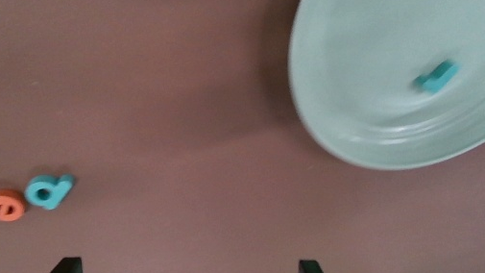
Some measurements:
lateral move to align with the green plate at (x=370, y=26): Right 10.9 centimetres.
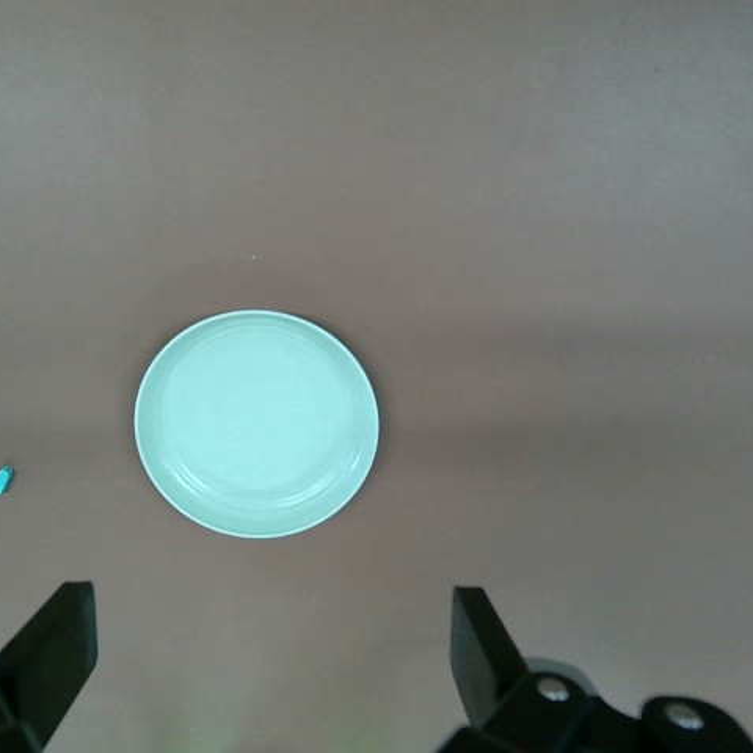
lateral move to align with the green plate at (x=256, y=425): Left 3.9 centimetres.
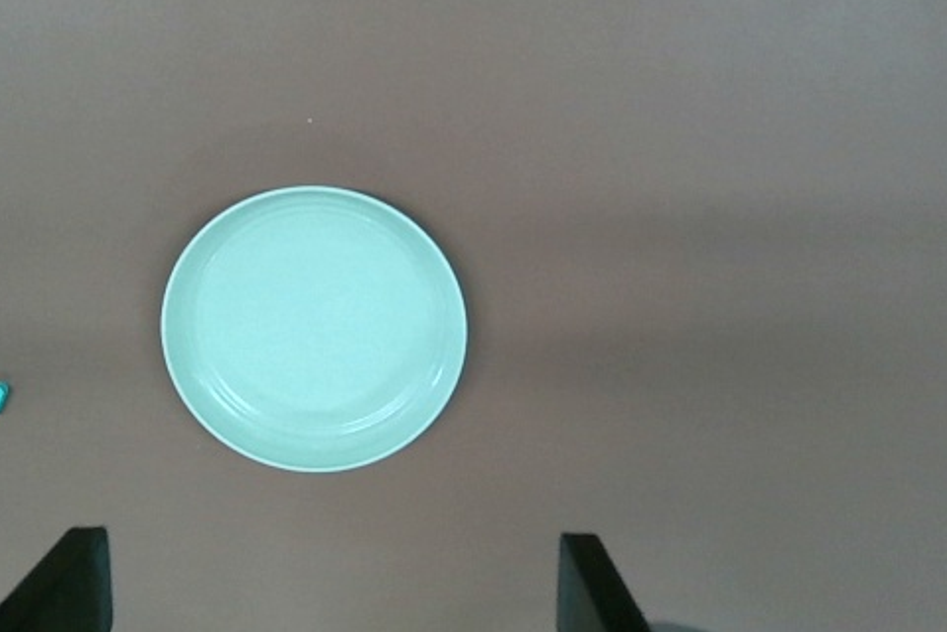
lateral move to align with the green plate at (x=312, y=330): Left 3.9 centimetres.
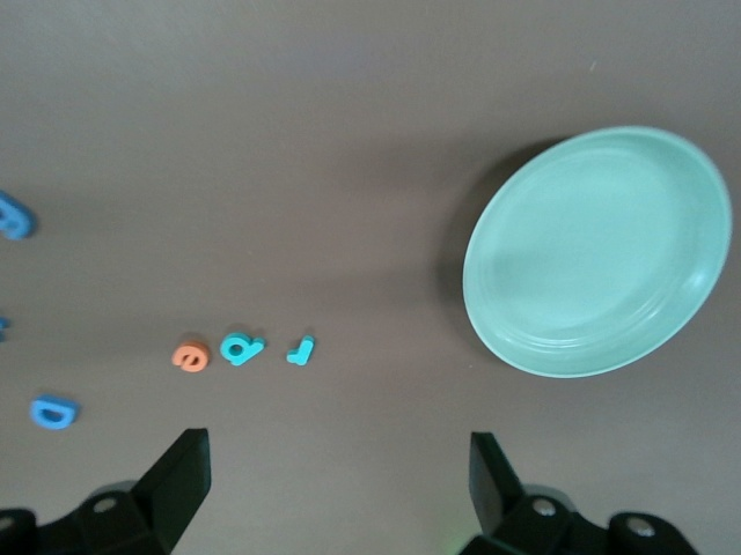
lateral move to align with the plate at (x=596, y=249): Right 18.6 centimetres.
